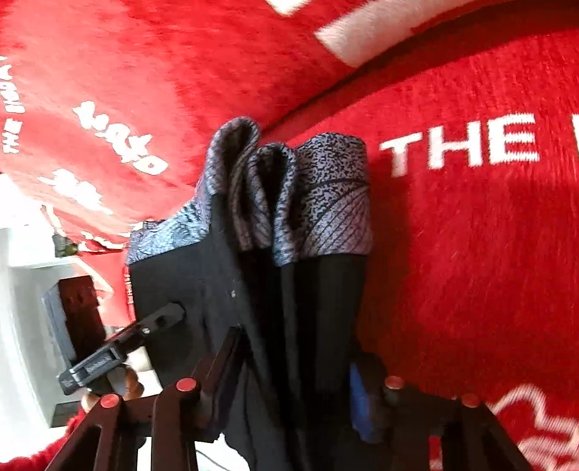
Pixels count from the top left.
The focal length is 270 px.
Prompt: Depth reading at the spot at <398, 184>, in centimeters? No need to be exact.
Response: 14

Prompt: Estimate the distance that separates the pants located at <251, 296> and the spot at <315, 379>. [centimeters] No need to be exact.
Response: 5

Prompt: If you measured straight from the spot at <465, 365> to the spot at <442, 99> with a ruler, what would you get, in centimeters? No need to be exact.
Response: 15

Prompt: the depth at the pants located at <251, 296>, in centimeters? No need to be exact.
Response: 10

